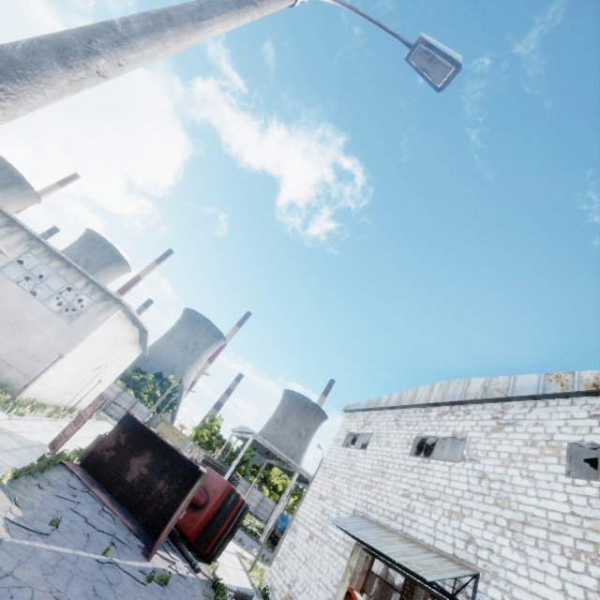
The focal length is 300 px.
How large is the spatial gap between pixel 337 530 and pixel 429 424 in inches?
267

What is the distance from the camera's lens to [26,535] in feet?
24.6

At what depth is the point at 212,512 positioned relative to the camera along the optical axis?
14.7m

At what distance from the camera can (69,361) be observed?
20109mm

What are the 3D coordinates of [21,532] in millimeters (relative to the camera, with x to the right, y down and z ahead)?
(-6925, 5785, 7449)

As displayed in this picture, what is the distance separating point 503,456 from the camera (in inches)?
403

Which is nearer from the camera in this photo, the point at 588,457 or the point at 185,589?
the point at 185,589

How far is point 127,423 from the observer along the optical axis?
1579cm

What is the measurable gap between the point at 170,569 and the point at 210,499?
371cm

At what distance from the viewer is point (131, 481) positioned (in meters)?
14.1

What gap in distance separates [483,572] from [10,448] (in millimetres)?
16623

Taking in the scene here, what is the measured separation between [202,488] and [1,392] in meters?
12.1

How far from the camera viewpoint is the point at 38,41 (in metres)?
2.12

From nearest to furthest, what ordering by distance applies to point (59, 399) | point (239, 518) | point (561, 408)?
point (561, 408), point (239, 518), point (59, 399)

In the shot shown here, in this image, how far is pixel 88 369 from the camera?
24234 mm

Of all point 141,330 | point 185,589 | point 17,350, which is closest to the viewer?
point 185,589

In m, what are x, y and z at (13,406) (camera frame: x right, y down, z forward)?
(-14.77, 5.49, 15.47)

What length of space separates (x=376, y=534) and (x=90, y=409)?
1422cm

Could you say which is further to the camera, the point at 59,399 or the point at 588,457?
the point at 59,399

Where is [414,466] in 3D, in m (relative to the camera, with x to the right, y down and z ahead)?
(5.05, 7.31, 13.18)

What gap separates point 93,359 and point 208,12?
1050 inches

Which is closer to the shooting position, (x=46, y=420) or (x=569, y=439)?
(x=569, y=439)

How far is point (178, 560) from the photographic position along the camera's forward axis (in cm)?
1255
